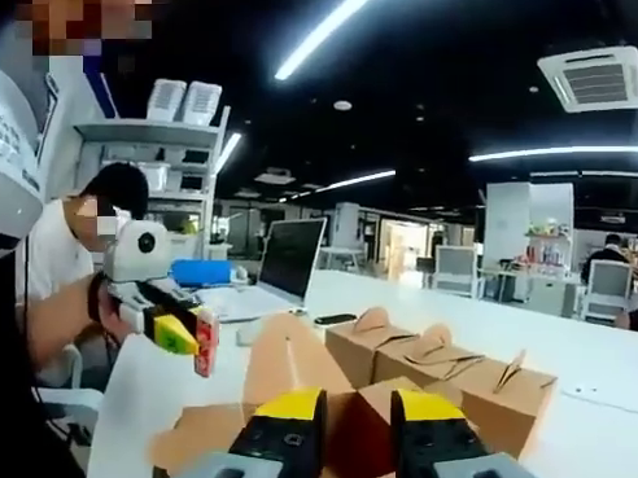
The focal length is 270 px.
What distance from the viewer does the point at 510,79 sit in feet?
5.749

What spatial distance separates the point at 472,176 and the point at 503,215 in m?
0.973

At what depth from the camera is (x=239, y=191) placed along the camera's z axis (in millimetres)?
5782

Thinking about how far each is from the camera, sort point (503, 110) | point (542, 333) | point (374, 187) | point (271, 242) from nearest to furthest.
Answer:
point (542, 333) < point (271, 242) < point (503, 110) < point (374, 187)

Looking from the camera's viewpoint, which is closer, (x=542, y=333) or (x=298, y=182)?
(x=542, y=333)

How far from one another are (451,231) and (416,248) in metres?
0.768

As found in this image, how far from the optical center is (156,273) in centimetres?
27.7

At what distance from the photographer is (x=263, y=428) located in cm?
7.0

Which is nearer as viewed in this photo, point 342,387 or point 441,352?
point 342,387

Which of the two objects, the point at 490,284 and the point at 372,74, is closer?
the point at 372,74

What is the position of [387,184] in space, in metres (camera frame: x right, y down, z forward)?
(1.284, -1.064, 5.087)

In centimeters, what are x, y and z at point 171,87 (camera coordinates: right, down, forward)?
(-132.2, -133.0, 186.8)

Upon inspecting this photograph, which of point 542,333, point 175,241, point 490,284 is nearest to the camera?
point 542,333

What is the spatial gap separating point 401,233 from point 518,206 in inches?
89.94

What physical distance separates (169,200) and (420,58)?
8.108ft

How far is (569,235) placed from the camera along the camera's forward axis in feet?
7.969

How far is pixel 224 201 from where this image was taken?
580.9 cm

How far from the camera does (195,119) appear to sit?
1995 millimetres

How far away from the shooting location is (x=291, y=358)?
0.222 metres

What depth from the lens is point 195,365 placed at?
206 millimetres

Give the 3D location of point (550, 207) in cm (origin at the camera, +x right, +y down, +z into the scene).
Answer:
(315.7, -52.6, 278.0)

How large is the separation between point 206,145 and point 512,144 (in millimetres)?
3754

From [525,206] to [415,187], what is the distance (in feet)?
6.956
